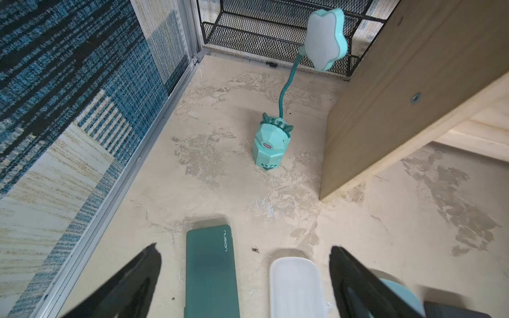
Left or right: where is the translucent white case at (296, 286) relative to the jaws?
right
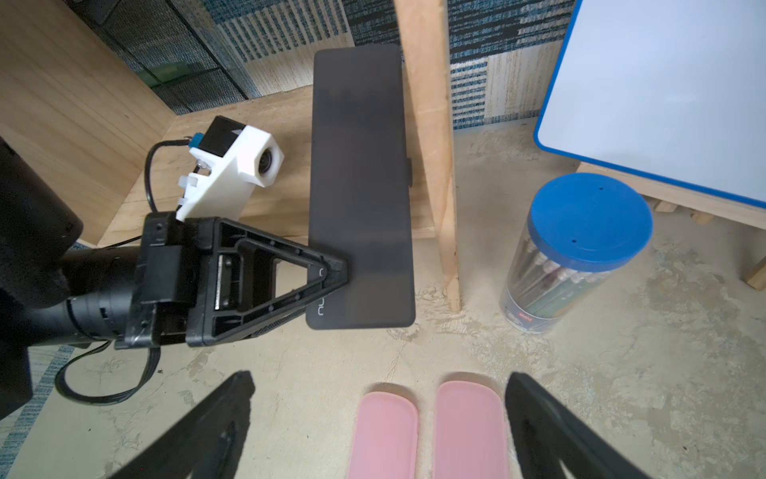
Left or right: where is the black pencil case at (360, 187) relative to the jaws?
left
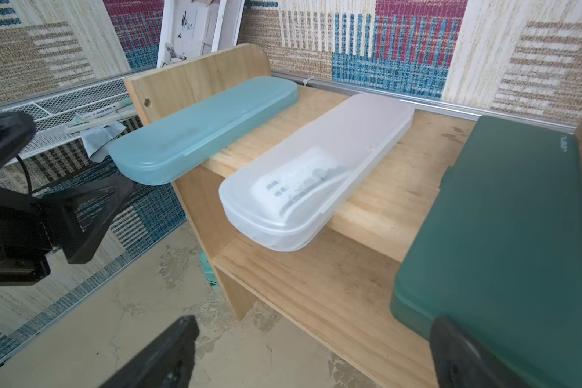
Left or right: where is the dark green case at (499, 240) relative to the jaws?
right
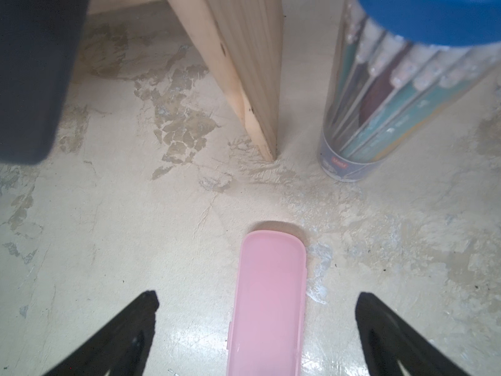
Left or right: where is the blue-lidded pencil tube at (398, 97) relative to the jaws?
right
